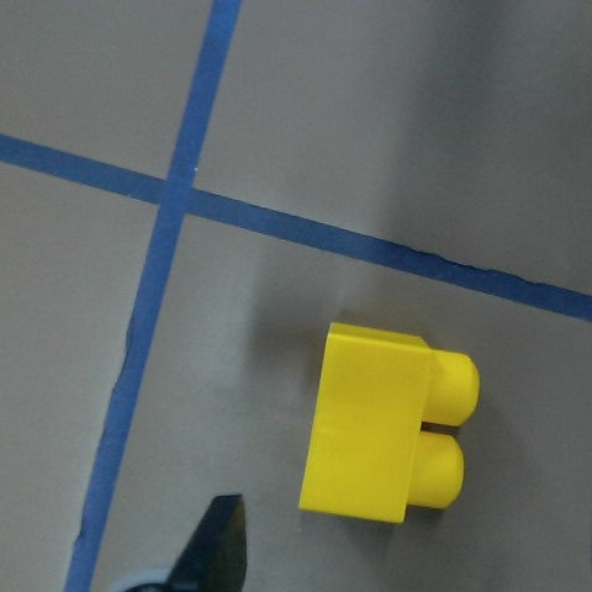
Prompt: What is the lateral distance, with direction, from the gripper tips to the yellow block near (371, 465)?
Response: Something like 1.5 centimetres to the left.

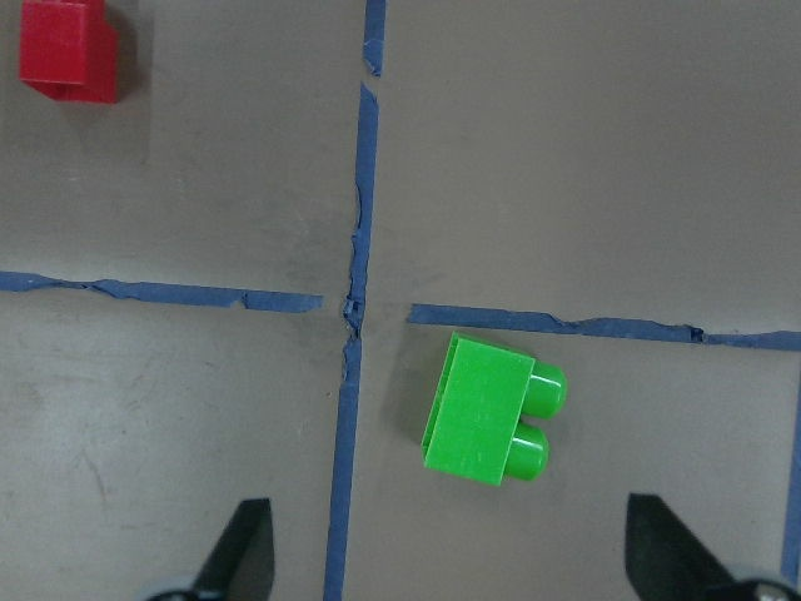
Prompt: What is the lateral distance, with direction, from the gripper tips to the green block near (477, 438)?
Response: Something like 2.2 centimetres to the right.

